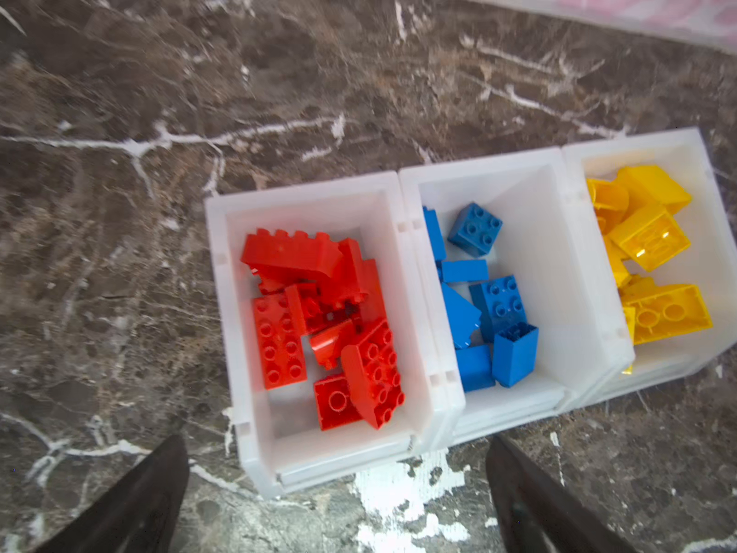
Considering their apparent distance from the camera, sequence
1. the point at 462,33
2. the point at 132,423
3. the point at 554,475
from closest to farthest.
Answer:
the point at 132,423 → the point at 554,475 → the point at 462,33

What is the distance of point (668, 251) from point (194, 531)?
41.2 centimetres

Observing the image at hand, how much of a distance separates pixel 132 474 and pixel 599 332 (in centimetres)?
25.3

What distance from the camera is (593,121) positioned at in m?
0.349

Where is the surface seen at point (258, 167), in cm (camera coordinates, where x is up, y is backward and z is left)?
(8.8, -25.9, 9.7)

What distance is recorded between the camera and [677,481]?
312 millimetres

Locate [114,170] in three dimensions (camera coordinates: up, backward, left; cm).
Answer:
(8.1, -23.1, 20.8)

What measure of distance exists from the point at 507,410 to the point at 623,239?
0.468 ft

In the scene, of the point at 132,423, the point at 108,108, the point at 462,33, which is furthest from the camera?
the point at 462,33

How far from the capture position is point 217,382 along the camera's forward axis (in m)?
0.229

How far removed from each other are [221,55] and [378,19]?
0.156 metres

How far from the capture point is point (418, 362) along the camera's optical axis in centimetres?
19.0

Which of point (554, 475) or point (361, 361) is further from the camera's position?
point (554, 475)

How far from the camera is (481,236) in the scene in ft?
0.896

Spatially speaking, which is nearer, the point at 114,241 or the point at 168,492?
the point at 168,492

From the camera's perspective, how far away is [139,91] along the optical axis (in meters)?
0.244

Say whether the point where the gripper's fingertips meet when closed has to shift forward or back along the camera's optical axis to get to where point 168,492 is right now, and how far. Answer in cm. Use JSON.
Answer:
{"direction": "back", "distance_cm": 1.7}

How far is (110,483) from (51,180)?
8.74 inches

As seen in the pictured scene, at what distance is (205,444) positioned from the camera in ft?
0.726

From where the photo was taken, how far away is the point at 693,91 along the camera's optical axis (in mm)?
386

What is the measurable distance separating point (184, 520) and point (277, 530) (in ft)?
0.221

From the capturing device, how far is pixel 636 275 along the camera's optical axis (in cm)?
29.5

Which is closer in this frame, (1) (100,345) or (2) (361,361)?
(2) (361,361)

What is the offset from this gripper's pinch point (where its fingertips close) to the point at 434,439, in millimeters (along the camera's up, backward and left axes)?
(-48, -110, -51)

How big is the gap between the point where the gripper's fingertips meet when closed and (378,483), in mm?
186

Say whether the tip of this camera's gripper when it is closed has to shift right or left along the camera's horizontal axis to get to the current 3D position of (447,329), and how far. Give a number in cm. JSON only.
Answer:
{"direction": "right", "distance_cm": 5.7}

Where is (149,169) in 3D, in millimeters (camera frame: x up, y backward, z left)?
(83, -237, 182)
